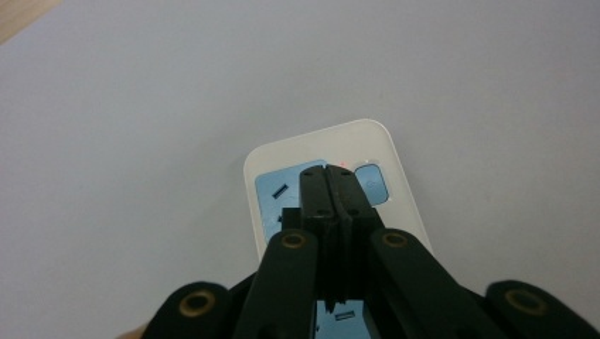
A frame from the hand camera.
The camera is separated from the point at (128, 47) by 0.218 m.
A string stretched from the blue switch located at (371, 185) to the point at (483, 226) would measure 0.065 m.
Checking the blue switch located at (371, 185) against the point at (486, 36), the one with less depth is the blue switch located at (371, 185).
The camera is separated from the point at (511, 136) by 0.164 m.
